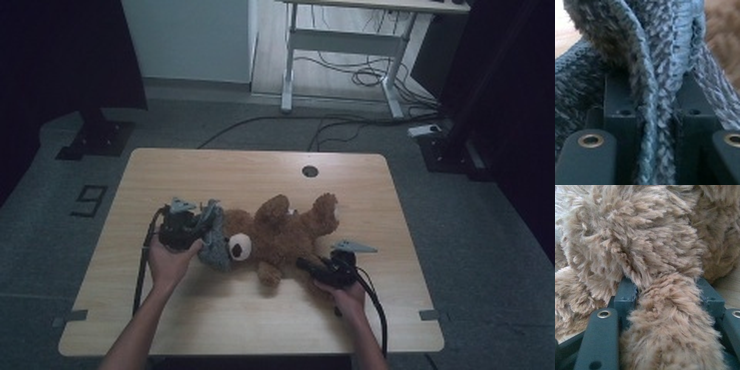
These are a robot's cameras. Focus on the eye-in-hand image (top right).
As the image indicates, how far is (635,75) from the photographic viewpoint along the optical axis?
0.314ft

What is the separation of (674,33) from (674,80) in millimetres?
15

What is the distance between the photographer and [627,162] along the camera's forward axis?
8.4cm

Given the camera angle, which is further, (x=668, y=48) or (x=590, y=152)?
(x=668, y=48)

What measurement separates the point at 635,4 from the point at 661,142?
1.82 inches

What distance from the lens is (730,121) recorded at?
0.334 ft

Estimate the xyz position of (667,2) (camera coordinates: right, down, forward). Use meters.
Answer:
(0.006, -0.029, 0.101)

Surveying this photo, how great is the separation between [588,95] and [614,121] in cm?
4.1

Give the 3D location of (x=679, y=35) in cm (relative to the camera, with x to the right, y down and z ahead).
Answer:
(1.0, -1.8, 9.9)

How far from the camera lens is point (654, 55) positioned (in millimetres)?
97

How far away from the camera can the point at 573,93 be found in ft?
0.399

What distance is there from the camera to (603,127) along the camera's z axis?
0.090 metres

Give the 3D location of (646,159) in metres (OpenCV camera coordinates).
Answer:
(-0.001, 0.018, 0.084)

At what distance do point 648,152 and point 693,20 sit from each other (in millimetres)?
48

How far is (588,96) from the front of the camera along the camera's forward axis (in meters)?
0.121

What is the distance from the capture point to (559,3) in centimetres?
26.5

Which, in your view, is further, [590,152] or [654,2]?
[654,2]

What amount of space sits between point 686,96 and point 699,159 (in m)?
0.019

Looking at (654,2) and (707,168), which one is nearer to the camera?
(707,168)

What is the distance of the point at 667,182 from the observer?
8.3 centimetres
